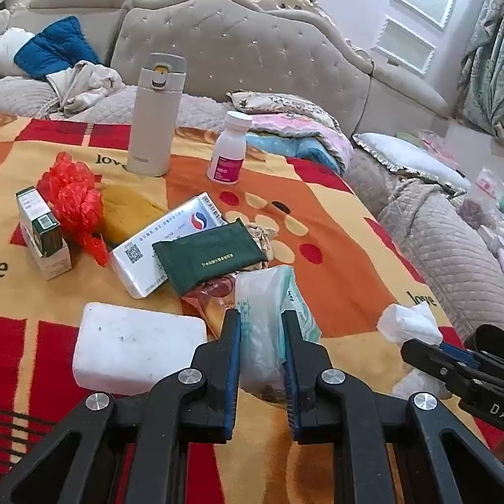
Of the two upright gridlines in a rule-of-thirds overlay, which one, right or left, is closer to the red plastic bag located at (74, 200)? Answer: left
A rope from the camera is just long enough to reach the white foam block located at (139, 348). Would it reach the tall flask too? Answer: no
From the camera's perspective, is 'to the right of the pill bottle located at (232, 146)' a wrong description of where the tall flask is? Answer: yes
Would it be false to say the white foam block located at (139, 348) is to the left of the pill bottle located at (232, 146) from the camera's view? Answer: no
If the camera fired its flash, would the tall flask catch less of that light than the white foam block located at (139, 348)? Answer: yes
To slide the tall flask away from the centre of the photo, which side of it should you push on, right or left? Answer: right
